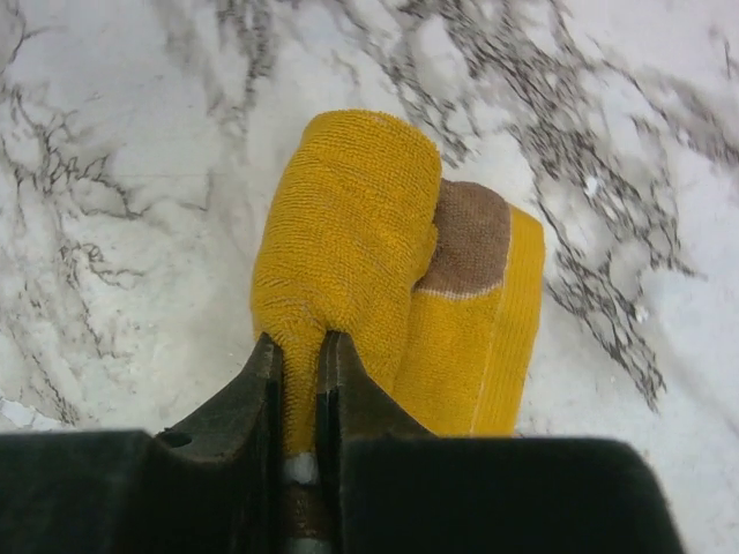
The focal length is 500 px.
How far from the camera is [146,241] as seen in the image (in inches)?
7.60

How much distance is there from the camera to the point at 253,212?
0.199m

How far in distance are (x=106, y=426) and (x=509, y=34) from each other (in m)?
0.232

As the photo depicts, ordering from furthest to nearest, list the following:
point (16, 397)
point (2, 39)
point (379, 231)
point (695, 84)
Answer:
point (695, 84)
point (2, 39)
point (16, 397)
point (379, 231)

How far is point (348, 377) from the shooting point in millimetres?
103

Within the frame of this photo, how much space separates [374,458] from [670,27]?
0.267 metres

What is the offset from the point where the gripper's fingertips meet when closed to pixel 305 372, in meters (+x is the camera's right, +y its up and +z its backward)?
(0.002, -0.004, 0.025)

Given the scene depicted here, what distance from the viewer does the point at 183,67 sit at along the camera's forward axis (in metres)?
0.206

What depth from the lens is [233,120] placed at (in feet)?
0.670

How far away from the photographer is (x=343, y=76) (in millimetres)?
212

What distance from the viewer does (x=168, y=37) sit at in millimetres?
208

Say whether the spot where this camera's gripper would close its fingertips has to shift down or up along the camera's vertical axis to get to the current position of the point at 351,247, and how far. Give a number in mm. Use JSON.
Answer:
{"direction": "up", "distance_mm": 28}

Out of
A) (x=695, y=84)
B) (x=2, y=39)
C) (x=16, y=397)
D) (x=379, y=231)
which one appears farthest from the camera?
(x=695, y=84)

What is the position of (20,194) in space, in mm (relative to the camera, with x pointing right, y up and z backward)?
(-141, 33, -191)

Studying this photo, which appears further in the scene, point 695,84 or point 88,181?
point 695,84

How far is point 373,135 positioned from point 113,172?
0.377ft

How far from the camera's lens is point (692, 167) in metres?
0.219

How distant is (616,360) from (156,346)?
179 mm

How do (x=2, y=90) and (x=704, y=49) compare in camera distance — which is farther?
(x=704, y=49)

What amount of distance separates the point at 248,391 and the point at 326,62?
164mm

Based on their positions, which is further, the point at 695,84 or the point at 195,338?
the point at 695,84

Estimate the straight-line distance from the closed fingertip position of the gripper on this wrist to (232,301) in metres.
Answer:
0.058

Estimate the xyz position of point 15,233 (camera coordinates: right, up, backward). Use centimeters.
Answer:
(-14.2, 1.7, -18.9)

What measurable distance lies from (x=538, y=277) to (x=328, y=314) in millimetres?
88

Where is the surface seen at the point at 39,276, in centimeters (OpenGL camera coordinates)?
(-13.0, 0.0, -18.7)

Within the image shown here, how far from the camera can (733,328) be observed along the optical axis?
209mm

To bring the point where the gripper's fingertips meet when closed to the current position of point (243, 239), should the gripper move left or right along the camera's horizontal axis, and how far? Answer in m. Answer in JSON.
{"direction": "left", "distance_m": 0.033}
